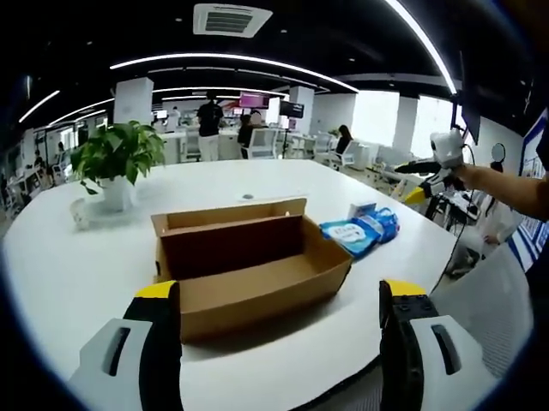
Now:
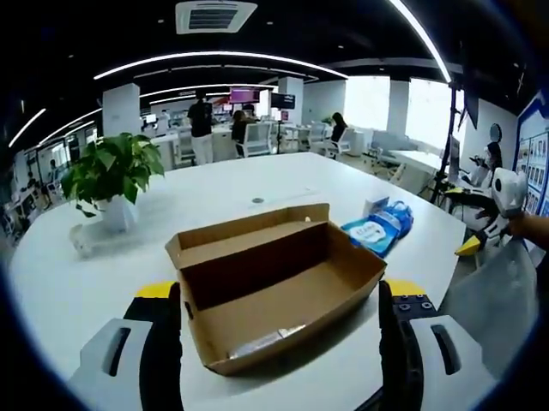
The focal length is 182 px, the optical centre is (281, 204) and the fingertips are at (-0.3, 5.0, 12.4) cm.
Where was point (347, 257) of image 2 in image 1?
[316, 247]
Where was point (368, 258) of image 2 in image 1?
[335, 249]
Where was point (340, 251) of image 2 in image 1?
[311, 242]
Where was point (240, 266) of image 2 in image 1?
[215, 243]
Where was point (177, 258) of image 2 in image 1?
[161, 231]
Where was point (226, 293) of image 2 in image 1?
[202, 268]
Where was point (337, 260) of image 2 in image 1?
[309, 251]
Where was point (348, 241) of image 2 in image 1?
[319, 234]
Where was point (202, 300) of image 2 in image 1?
[179, 271]
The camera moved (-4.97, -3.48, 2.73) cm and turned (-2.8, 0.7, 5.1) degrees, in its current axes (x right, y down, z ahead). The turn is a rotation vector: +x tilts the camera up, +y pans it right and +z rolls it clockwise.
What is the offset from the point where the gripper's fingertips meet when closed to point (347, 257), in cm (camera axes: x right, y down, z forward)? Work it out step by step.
Match in image 1: (316, 247)
Lens distortion: too large to triangulate
Depth by eye ≈ 31.9 cm
Right of the camera ≈ 12.7 cm
Down from the camera ≈ 10.1 cm
Offset = (right, down, depth) - fingertips = (12.7, 10.1, 31.9) - (-0.3, 5.0, 12.4) = (13.0, 5.1, 19.5) cm
Between the fingers? no
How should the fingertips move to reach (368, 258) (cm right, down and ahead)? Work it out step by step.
Match in image 1: (335, 249)
Lens distortion: too large to triangulate
Depth by eye ≈ 27.5 cm
Right of the camera ≈ 14.9 cm
Down from the camera ≈ 9.3 cm
Offset = (right, down, depth) - fingertips = (14.9, 9.3, 27.5) - (-0.3, 5.0, 12.4) = (15.2, 4.3, 15.1) cm
Between the fingers? no
